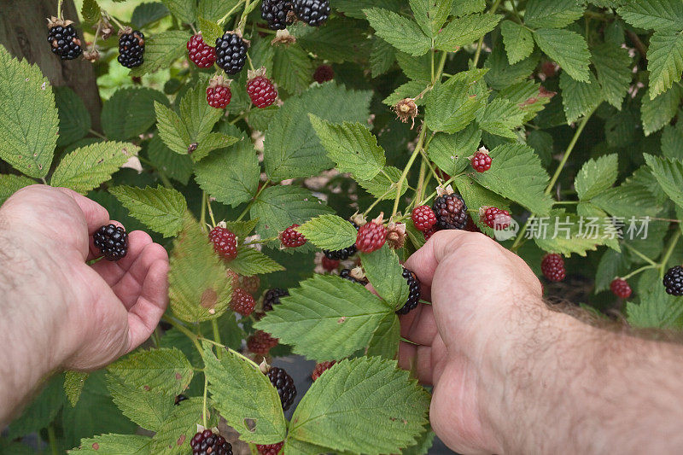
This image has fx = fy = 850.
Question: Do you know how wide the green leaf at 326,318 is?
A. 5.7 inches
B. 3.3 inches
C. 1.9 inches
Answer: C

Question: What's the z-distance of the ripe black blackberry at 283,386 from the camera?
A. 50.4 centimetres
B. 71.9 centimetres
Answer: A

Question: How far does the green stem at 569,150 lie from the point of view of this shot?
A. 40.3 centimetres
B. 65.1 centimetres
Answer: B

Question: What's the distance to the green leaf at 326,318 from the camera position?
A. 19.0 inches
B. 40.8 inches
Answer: A

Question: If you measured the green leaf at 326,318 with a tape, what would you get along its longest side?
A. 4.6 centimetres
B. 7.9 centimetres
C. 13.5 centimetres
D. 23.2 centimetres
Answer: B

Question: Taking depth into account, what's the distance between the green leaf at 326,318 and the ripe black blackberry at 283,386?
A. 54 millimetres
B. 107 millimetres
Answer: A

